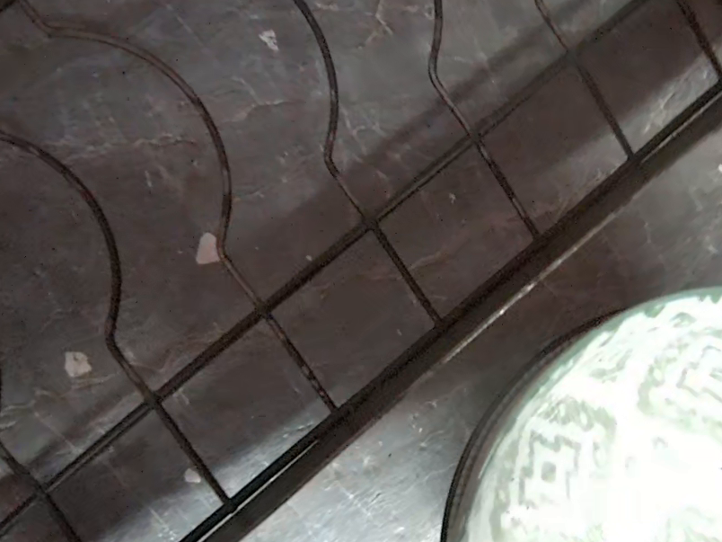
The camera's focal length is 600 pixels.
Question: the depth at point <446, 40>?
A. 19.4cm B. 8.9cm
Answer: A

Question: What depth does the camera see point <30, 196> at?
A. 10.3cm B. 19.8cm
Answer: B

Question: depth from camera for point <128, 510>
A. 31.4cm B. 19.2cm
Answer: B

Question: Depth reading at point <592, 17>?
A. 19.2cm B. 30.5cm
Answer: A

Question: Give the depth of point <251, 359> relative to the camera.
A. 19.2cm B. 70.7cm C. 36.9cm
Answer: A

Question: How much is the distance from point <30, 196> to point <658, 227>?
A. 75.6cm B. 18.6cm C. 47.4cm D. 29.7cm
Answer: B

